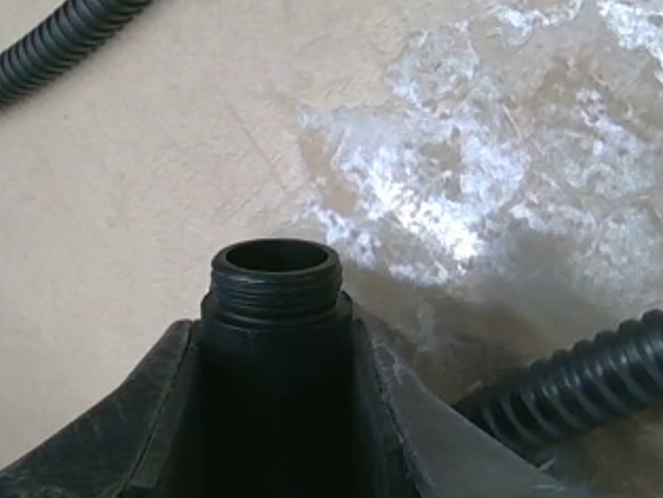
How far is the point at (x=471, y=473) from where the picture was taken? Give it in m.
0.081

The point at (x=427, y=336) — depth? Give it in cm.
16.4

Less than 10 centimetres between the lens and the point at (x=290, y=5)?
no

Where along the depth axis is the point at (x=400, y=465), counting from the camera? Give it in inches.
3.3

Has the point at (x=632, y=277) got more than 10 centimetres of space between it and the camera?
yes

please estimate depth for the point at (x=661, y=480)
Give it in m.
0.138

